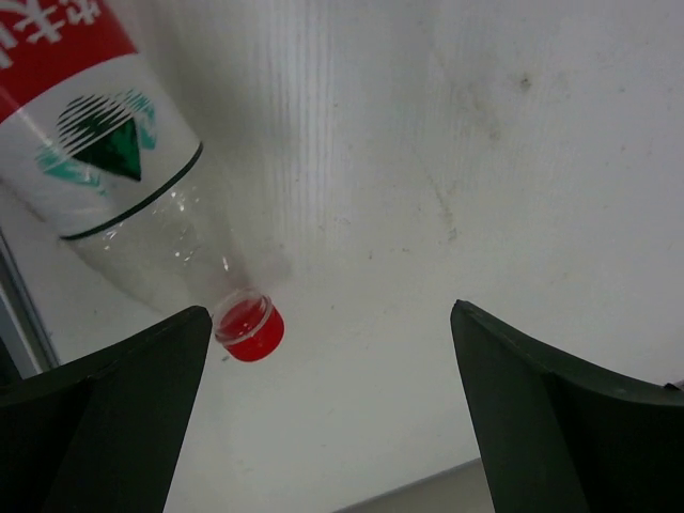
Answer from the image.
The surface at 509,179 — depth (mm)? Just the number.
268
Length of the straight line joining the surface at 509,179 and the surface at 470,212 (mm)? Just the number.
32
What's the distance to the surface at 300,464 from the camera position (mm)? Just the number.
341
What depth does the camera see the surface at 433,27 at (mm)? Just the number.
205
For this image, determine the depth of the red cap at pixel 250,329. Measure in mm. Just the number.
204
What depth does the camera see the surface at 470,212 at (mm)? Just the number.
271
